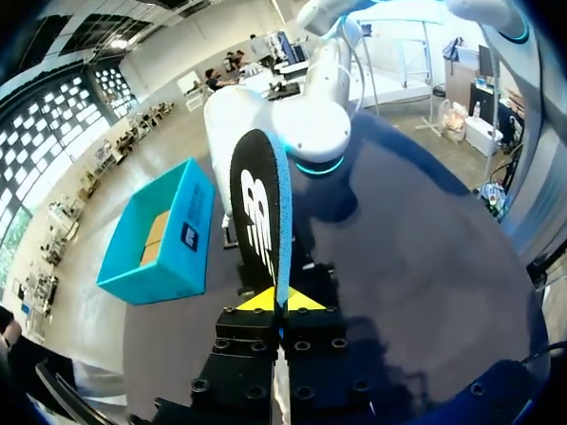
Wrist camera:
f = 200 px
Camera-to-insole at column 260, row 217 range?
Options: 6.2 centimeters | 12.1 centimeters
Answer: 12.1 centimeters
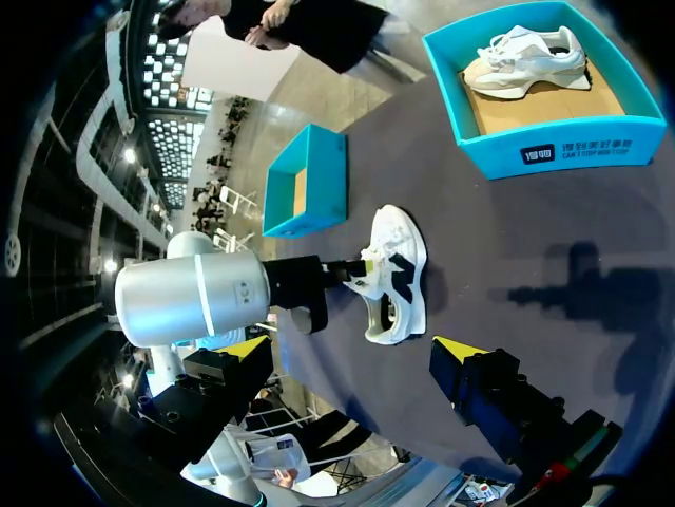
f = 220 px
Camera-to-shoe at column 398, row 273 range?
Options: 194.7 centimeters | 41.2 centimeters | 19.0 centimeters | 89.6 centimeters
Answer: 41.2 centimeters
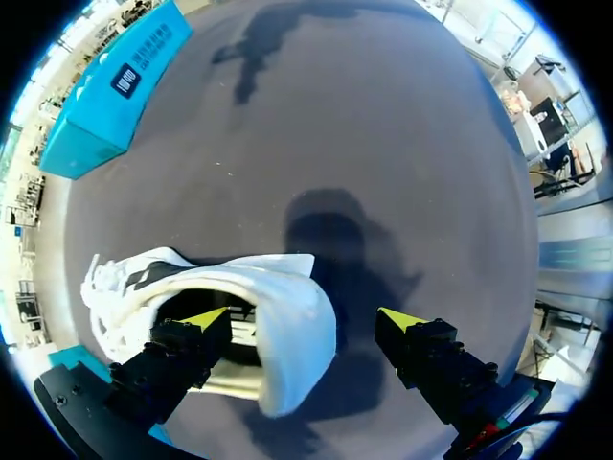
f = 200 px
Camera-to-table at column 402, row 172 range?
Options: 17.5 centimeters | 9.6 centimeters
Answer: 17.5 centimeters
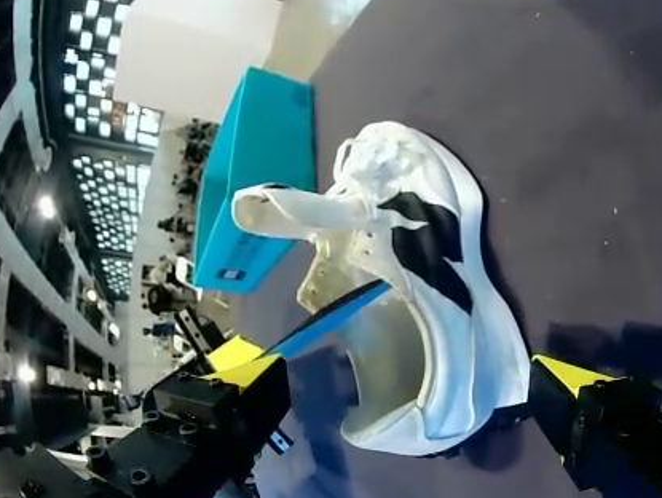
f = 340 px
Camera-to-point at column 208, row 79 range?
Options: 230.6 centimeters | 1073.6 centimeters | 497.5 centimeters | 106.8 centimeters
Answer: 497.5 centimeters
